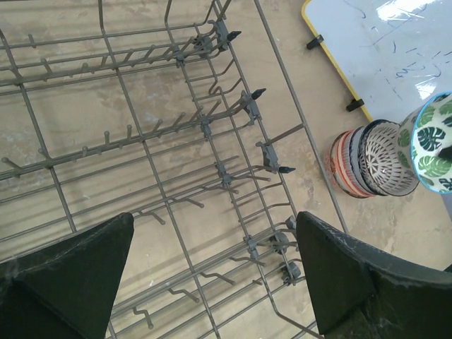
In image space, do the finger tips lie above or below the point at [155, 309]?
above
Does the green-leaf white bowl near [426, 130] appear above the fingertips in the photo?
yes
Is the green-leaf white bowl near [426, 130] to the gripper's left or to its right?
right
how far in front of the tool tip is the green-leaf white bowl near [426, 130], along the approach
17.9 cm
